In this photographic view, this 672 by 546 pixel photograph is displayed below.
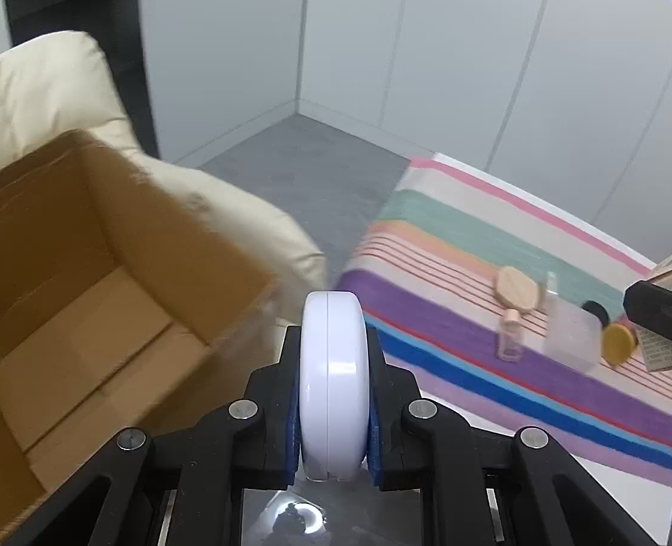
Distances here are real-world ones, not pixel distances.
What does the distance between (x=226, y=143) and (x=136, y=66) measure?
549mm

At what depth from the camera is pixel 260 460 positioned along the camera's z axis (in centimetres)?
6.8

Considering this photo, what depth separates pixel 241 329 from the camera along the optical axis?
0.634 feet

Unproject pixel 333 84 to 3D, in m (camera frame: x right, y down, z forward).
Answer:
(-0.009, -0.791, 1.404)

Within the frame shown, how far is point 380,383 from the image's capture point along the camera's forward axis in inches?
3.55

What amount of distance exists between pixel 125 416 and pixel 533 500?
15.52 inches

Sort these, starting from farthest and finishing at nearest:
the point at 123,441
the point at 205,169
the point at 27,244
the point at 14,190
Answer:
the point at 205,169
the point at 27,244
the point at 14,190
the point at 123,441

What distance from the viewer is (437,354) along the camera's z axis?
1.265 feet

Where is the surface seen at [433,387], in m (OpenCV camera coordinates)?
(0.100, 0.119, 0.359)

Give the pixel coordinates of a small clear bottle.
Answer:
(508, 338)

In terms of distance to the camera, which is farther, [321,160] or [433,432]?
[321,160]

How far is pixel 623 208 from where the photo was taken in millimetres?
1012

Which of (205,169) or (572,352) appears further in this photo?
(205,169)

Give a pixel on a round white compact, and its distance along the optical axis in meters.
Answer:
(333, 379), 0.083 meters

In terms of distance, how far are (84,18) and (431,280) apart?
1313 millimetres

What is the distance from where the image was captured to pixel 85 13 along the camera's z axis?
2.561 ft

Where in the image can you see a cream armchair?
(0, 109)

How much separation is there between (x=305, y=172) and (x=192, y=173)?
0.933 meters

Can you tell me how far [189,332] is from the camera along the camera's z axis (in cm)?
40.2

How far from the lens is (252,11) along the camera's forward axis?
1021 millimetres
